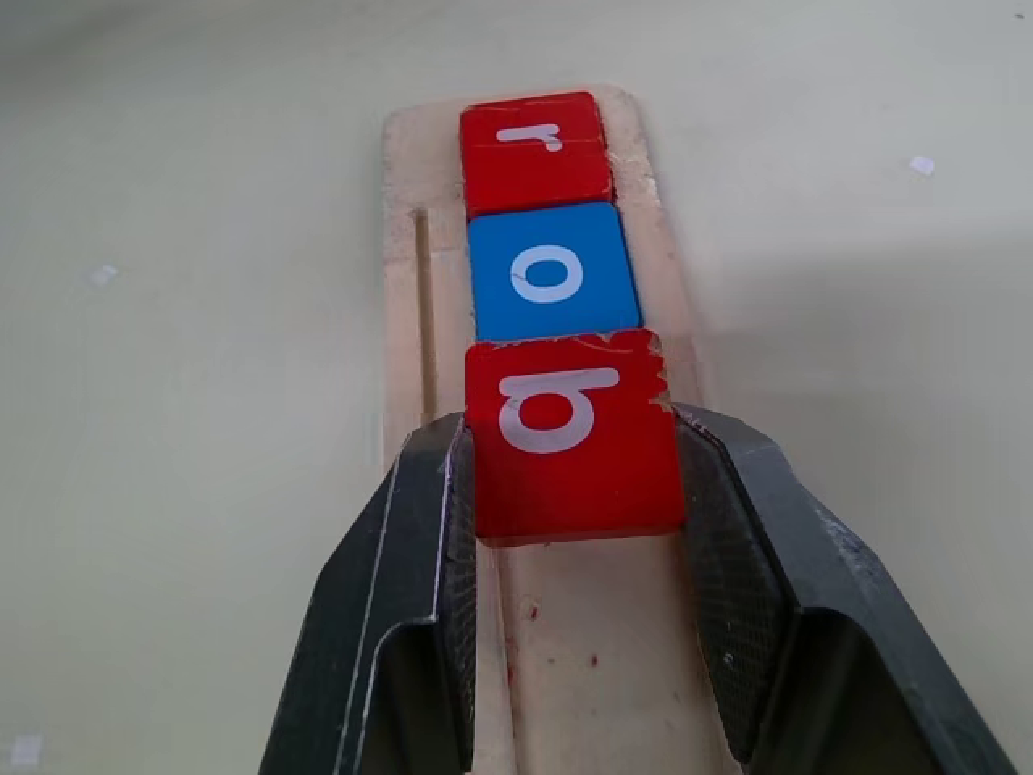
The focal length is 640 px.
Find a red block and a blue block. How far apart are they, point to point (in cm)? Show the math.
Red block: pixel (568, 415), depth ≈ 9.8 cm
Blue block: pixel (551, 267), depth ≈ 12.7 cm
Gap across the image ≈ 2.8 cm
Depth gap = 12.7 - 9.8 = 2.9 cm
Straight-line distance = √(gap across the image² + depth gap²) = √(2.8² + 2.9²) = 4.0 cm
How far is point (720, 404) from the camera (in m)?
0.122
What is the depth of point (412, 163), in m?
0.143
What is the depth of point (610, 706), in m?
0.099
